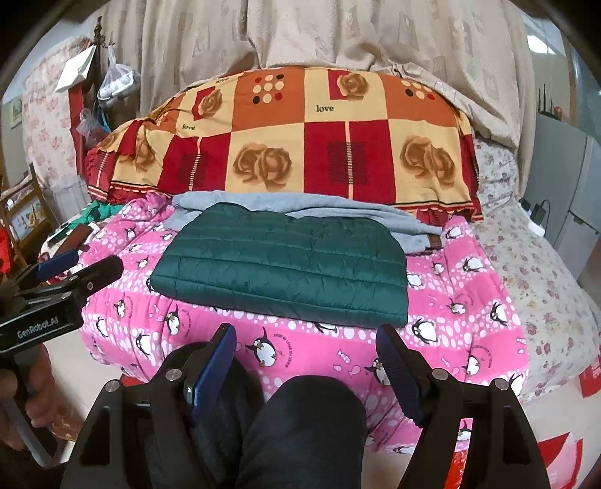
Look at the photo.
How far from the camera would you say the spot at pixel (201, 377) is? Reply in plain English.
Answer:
Looking through the camera, the spot at pixel (201, 377) is about 7.3 centimeters away.
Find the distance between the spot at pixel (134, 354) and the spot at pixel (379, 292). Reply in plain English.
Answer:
Going straight from the spot at pixel (134, 354) to the spot at pixel (379, 292) covers 48.5 centimeters.
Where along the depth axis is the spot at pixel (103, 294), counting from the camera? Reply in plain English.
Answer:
The camera sees the spot at pixel (103, 294) at a depth of 41.9 centimeters.
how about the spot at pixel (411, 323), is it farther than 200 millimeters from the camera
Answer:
Yes.
